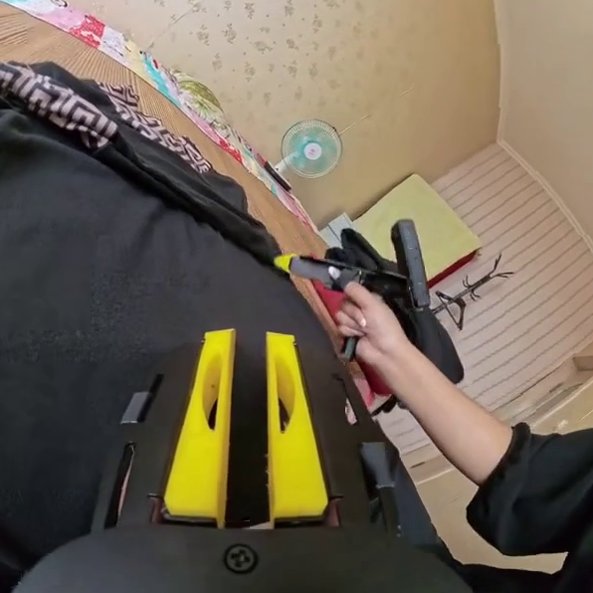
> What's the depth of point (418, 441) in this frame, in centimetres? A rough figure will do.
246 cm
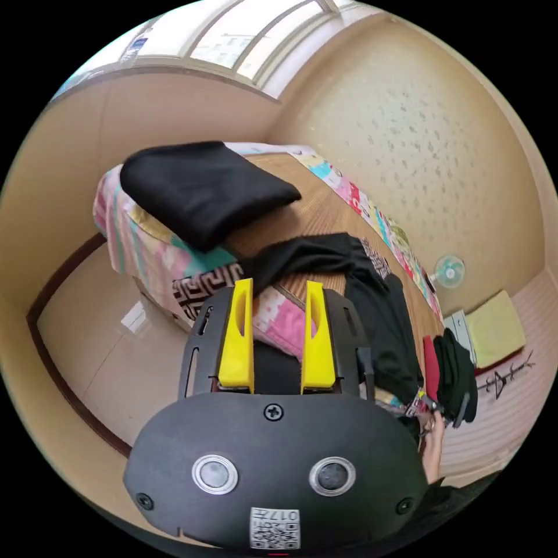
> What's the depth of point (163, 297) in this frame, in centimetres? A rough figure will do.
36 cm
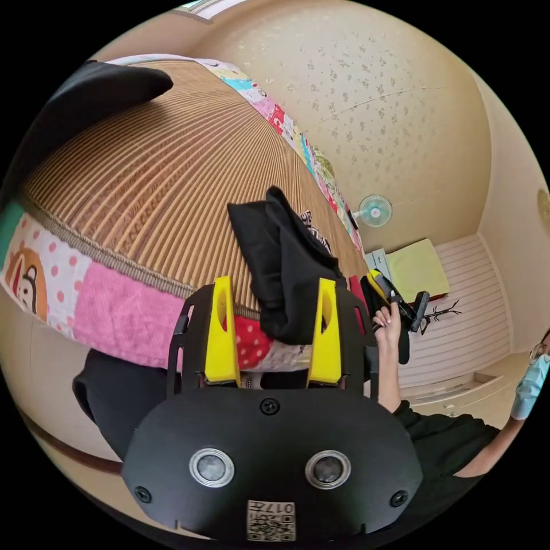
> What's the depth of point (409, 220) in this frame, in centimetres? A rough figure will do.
177 cm
